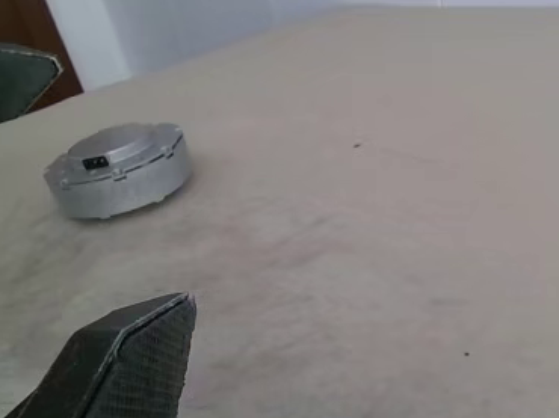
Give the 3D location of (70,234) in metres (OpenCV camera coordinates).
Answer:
(-0.128, 0.017, 0.383)

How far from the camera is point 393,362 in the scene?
0.690ft

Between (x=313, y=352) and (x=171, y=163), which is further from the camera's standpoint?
(x=171, y=163)

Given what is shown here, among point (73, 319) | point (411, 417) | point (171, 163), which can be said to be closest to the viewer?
point (411, 417)

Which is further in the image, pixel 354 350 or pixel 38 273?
pixel 38 273

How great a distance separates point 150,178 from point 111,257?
0.060m

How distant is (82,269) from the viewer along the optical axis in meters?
0.336

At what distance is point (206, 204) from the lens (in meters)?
0.377

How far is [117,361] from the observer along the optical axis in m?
0.073

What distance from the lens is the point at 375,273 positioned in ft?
0.867

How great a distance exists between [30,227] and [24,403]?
14.38 inches

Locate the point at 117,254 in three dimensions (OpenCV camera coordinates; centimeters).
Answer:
(-8.9, 2.6, 34.1)

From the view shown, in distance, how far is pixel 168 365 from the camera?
0.090 m

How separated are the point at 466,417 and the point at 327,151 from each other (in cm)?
25.6

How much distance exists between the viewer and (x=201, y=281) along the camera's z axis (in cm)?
29.2

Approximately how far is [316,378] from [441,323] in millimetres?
53

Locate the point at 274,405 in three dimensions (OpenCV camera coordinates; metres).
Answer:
(-0.002, 0.068, 0.204)

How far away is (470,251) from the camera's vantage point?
10.27 inches

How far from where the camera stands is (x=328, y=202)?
13.42 inches

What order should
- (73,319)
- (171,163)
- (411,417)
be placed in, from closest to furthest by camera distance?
(411,417), (73,319), (171,163)

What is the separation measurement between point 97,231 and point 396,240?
19.1 cm

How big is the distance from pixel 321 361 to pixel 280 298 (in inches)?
1.96

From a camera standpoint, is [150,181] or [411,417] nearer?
[411,417]
